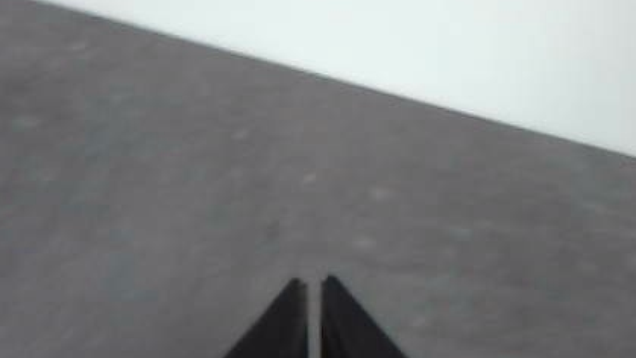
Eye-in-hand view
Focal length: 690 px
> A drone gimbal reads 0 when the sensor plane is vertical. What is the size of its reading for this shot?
35°
